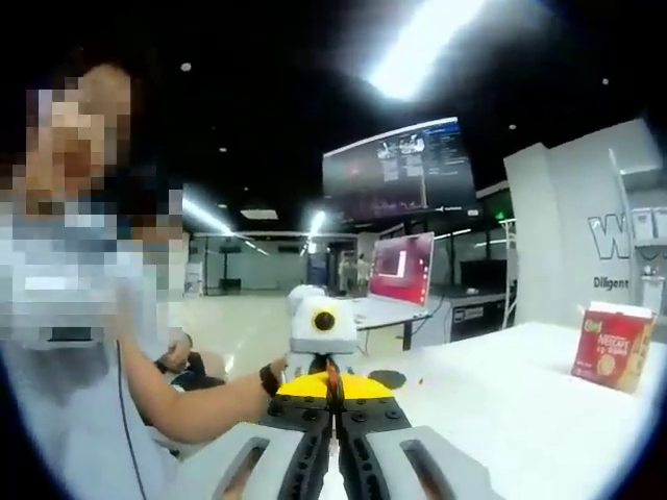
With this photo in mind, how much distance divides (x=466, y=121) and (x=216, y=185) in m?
3.848

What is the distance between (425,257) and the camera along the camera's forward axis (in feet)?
2.084

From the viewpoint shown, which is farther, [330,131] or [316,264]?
[316,264]

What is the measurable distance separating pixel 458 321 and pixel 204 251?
5.179 m

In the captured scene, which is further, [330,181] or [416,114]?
[416,114]

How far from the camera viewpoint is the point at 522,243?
1.912 meters

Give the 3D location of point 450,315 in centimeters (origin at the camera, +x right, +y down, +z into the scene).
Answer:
(117.9, 45.9, 199.9)

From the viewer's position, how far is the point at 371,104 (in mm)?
1685

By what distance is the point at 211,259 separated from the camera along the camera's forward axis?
4649 millimetres

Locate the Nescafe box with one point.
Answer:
[615,346]

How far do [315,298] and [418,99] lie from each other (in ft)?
7.316

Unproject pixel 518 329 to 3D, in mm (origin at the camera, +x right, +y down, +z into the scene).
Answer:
(822, 267, 707)

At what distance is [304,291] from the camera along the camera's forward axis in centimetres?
26.7

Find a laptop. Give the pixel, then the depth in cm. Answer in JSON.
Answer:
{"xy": [400, 273], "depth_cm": 73.4}

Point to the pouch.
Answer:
[335,383]

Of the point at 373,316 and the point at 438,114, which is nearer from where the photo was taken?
the point at 373,316

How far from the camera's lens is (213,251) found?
4.639 metres

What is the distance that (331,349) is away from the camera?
0.781 ft

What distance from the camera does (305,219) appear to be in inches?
192.93

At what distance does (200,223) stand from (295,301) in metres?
5.539
